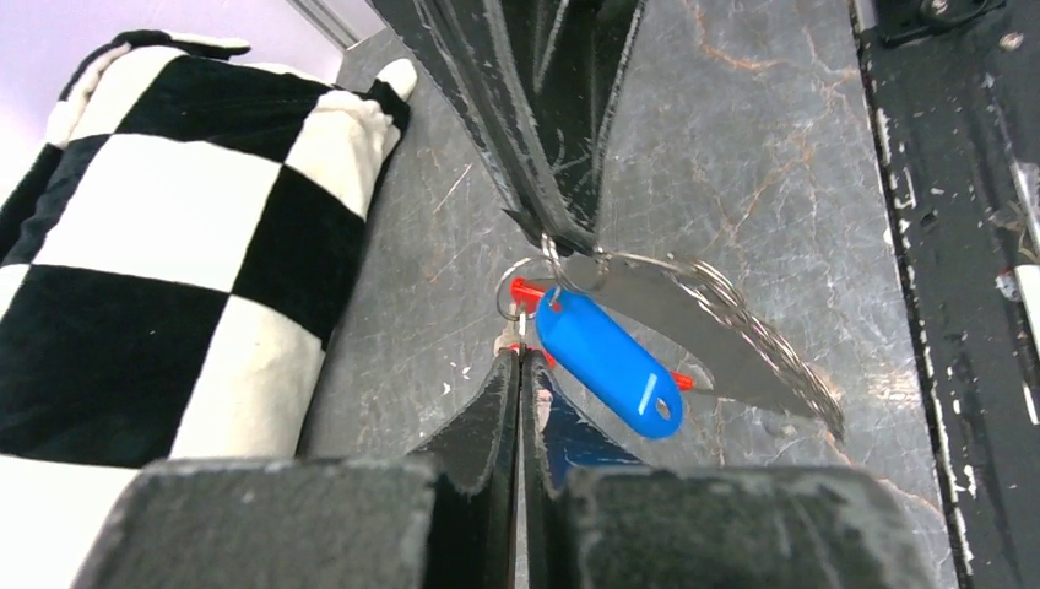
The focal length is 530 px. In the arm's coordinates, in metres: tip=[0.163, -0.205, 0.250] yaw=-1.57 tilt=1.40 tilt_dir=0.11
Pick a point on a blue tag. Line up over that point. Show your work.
Blue tag: pixel (594, 349)
Where the gripper would land: (735, 477)
Gap right in the image ≈ 0.025 m (as if seen from straight overhead; perspective puts the point's pixel left of the landing spot)
Gap up in the image ≈ -0.003 m
Image right, in the arm's axes = (cos(yaw), sin(yaw)) = (cos(-1.57), sin(-1.57)) = (0.001, -1.000)
Image up, in the arm's axes = (-sin(yaw), cos(yaw)) = (1.000, 0.001)
Move = gap right × image right + gap up × image up = 0.025 × (0.001, -1.000) + (-0.003) × (1.000, 0.001) = (-0.003, -0.025) m
Target = tip + move = (0.163, -0.205) + (-0.003, -0.025) = (0.160, -0.230) m
Distance to move = √((-0.003)² + (-0.025)²) = 0.025 m
Lined up already (within 0.02 m)? 0.025 ≥ 0.02, so no
